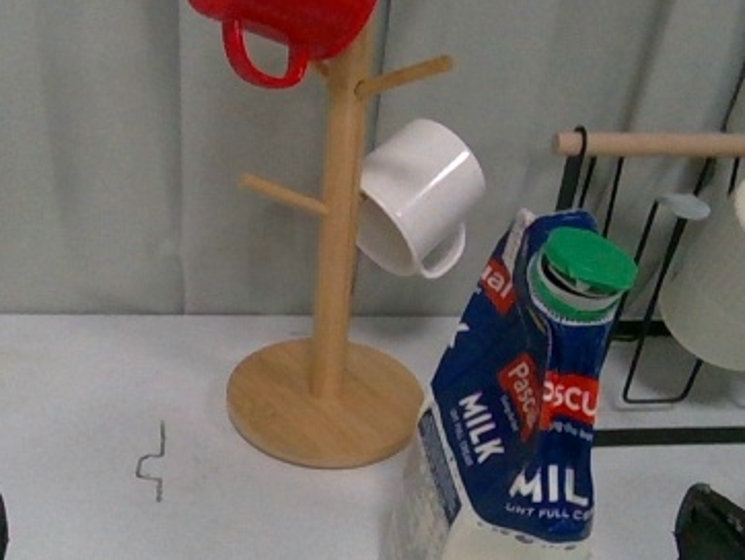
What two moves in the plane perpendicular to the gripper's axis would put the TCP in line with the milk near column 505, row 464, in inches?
right by 3.4, down by 5.2
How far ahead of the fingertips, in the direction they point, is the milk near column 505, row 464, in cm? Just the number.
16.1
